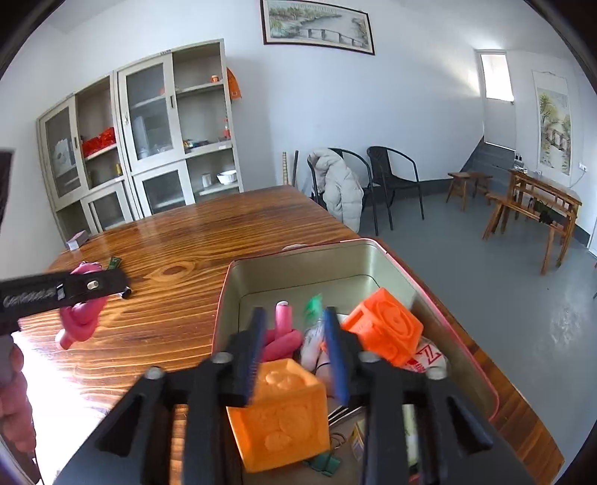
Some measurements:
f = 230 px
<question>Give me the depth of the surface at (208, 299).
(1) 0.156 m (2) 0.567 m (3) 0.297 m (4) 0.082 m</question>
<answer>3</answer>
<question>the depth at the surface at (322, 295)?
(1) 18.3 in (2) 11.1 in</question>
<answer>2</answer>
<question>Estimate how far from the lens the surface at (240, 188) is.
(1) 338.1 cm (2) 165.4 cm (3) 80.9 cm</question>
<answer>2</answer>
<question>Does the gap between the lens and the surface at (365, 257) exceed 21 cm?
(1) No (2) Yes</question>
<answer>2</answer>
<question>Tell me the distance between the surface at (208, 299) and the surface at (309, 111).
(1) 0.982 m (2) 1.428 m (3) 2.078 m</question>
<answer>3</answer>
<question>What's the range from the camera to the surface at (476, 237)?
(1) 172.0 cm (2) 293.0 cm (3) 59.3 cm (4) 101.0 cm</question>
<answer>1</answer>
